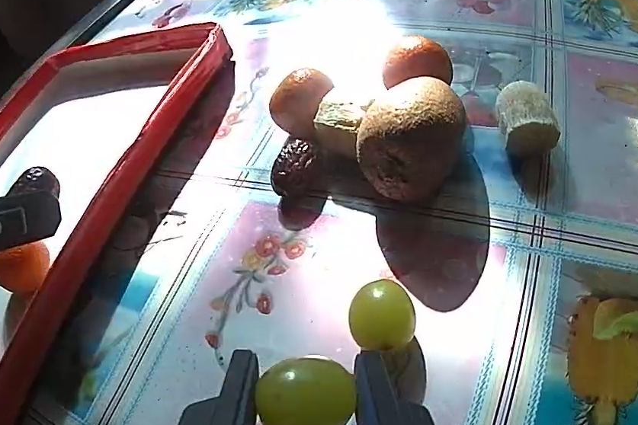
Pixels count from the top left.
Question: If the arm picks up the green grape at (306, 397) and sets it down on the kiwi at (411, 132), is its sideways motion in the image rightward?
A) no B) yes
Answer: B

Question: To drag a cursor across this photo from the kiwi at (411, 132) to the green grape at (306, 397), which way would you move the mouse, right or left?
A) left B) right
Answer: A

